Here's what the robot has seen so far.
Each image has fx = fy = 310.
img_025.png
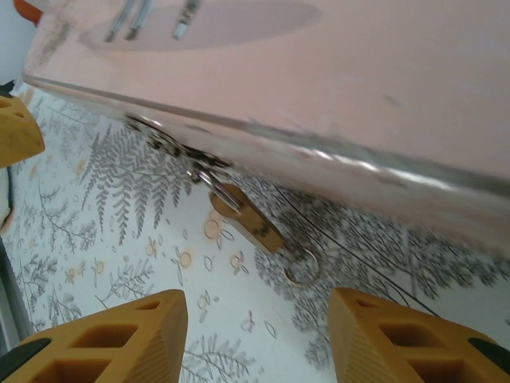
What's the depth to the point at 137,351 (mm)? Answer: ~60 mm
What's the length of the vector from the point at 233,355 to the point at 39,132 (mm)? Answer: ~154 mm
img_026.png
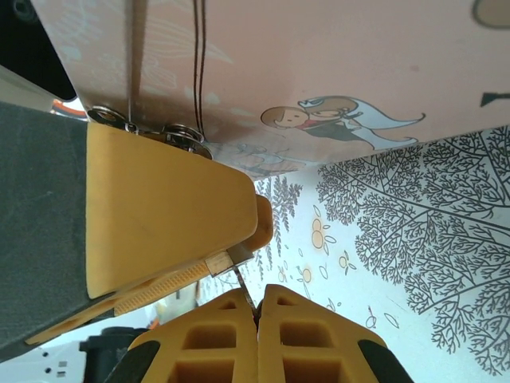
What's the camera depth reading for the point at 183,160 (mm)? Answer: ~72 mm
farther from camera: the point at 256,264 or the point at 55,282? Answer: the point at 256,264
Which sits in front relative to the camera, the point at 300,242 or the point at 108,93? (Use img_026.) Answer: the point at 108,93
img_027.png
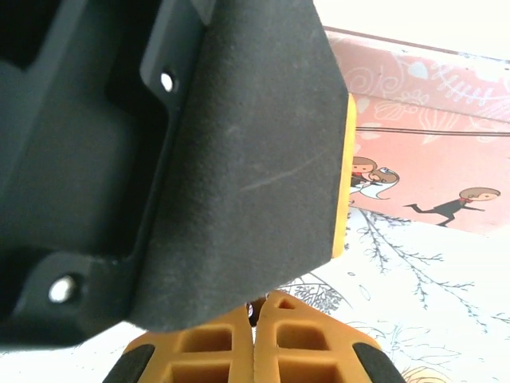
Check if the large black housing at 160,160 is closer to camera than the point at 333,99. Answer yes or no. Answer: yes
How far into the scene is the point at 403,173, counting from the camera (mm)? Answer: ~139 mm
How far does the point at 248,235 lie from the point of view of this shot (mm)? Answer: ~42 mm
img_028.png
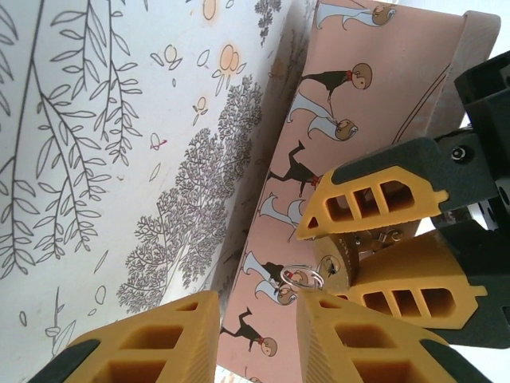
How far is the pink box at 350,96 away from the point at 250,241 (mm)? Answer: ~99 mm
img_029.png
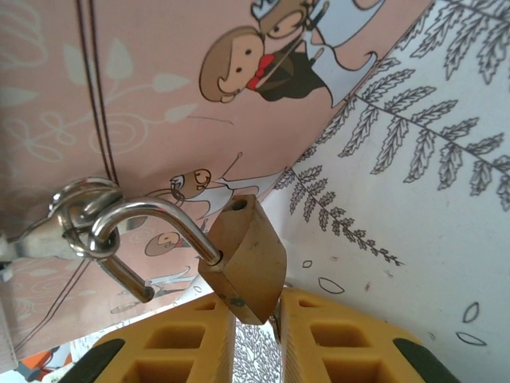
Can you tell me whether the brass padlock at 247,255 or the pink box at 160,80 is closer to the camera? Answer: the pink box
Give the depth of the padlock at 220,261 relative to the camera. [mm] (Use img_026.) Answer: ~80 mm
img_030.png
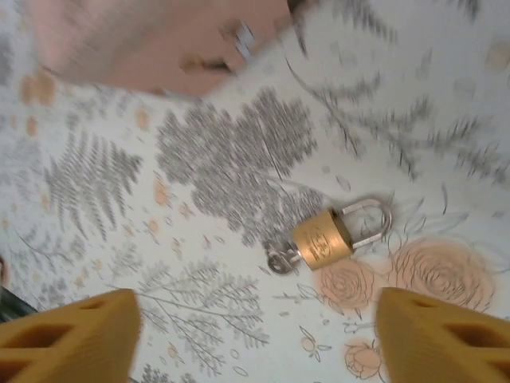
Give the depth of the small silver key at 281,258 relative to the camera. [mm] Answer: ~179 mm
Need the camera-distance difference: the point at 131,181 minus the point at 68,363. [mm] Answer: ~188 mm
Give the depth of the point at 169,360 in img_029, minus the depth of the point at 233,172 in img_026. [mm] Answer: -21 mm
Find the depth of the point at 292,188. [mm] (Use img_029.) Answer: ~95 mm
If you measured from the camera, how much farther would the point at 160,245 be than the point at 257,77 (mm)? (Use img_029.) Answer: ~31 mm
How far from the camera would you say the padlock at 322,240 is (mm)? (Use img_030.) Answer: ~150 mm
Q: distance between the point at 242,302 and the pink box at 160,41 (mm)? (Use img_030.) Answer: ~153 mm
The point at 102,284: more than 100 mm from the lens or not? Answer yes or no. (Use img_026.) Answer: no
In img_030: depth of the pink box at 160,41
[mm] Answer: ~133 mm
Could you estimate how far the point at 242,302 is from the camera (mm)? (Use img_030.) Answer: ~198 mm
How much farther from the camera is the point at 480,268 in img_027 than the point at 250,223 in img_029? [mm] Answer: 93 mm
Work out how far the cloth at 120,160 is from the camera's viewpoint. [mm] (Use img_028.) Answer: ~102 mm
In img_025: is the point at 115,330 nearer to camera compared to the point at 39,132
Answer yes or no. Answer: yes
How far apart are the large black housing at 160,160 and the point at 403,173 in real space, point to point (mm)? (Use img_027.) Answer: ~127 mm
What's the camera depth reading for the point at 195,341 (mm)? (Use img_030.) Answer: ~223 mm
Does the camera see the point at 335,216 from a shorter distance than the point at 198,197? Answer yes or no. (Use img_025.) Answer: yes
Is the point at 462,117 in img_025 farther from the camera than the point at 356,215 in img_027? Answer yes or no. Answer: no
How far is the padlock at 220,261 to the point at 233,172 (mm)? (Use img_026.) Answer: ~23 mm
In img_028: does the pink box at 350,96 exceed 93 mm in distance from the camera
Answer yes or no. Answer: yes
